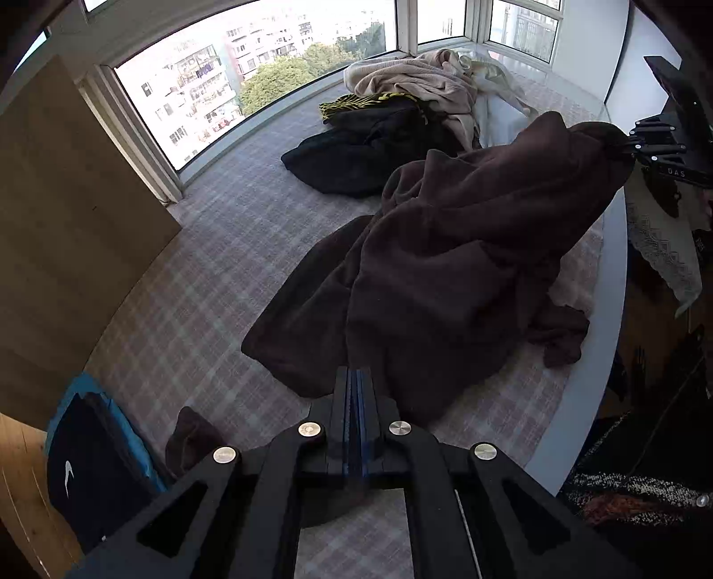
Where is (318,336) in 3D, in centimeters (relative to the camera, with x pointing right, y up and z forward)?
(-3.4, -3.6, 27.7)

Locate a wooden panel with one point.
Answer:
(67,214)

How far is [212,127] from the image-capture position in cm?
44.4

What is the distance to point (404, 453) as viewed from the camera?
7.0 cm

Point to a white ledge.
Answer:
(592,356)

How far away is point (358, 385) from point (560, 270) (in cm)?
32.9

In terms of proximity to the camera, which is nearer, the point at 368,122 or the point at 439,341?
the point at 439,341

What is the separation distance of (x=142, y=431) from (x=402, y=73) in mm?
751

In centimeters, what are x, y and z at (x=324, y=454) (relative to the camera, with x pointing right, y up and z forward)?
(-0.8, -4.5, 7.1)

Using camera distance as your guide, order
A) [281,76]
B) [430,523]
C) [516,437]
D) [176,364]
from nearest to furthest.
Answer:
[430,523]
[516,437]
[176,364]
[281,76]

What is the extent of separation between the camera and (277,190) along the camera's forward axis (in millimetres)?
410

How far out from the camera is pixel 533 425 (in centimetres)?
23.3

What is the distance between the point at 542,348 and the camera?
262 mm

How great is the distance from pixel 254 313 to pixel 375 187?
0.786 feet

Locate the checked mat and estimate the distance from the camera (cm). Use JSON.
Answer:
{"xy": [214, 285], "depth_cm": 35.3}

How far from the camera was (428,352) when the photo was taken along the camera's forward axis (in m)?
0.238

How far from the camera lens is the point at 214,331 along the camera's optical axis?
0.325m

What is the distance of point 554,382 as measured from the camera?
0.809ft

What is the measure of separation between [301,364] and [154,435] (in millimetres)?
257

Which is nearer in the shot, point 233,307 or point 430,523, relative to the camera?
point 430,523

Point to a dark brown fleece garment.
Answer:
(445, 267)
